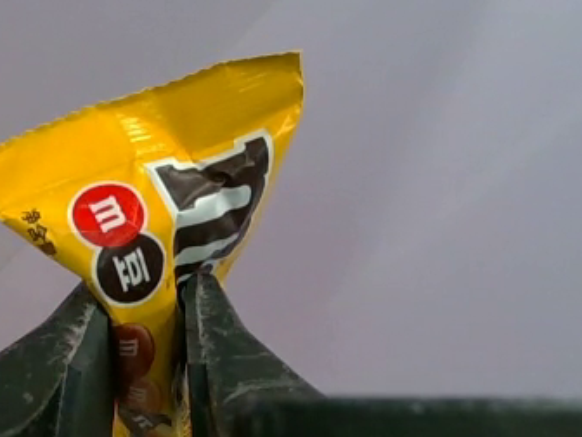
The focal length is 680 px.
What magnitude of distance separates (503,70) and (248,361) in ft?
1.722

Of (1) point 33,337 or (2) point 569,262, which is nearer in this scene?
(1) point 33,337

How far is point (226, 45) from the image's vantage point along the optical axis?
670 mm

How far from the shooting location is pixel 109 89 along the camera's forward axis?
0.591 m

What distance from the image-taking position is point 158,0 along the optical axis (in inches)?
21.36

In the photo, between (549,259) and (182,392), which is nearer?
(182,392)

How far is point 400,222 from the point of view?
0.590m

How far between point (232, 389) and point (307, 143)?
1.771ft

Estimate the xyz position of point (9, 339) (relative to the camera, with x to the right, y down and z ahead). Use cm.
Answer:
(-30.1, 13.0, 69.4)

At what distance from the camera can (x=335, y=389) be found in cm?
59.5

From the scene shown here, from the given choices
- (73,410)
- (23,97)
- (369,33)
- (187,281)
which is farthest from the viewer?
(369,33)

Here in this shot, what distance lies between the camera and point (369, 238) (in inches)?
23.54

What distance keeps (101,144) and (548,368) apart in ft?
1.654

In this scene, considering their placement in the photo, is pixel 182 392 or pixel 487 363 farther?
pixel 487 363

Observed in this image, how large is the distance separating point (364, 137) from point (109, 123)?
1.637 feet

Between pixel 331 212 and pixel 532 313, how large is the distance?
175mm

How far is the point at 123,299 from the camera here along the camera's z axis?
0.115 m

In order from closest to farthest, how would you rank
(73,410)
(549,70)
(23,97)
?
1. (73,410)
2. (23,97)
3. (549,70)

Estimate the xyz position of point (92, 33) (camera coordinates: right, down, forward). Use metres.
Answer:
(-0.156, -0.146, 0.519)

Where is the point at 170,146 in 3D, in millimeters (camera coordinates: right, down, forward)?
(-22, -13, 120)

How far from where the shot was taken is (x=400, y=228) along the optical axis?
1.935 feet

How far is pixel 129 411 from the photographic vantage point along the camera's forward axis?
0.130 metres

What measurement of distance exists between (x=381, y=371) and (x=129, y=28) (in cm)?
35.3
